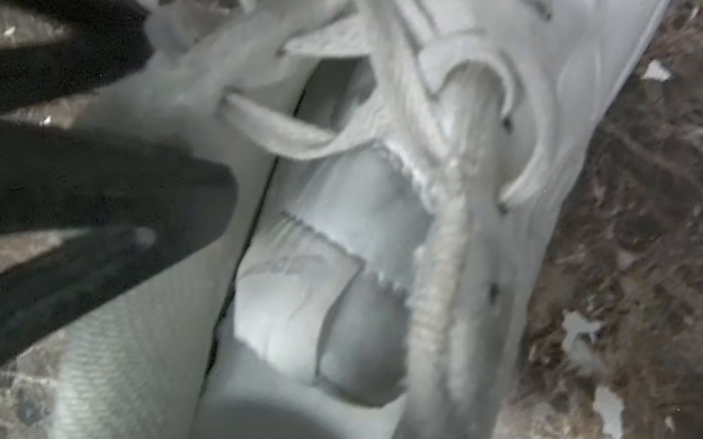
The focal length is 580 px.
What's the distance to the surface at [651, 404] from the camera position, in mm? 170 mm
Depth order question: does the surface at [571, 355] come after the surface at [123, 172] going away from the camera? yes
Which of the surface at [421, 9] or the surface at [654, 294] is the shorter distance from the camera? the surface at [421, 9]
Estimate the camera's range to the surface at [688, 421]. In mm, please. 167 mm
How far back from the lens is the surface at [184, 194], in mm? 95 mm
Estimate the true distance between the surface at [654, 294] and the surface at [123, 172]. In mm, please. 152 mm
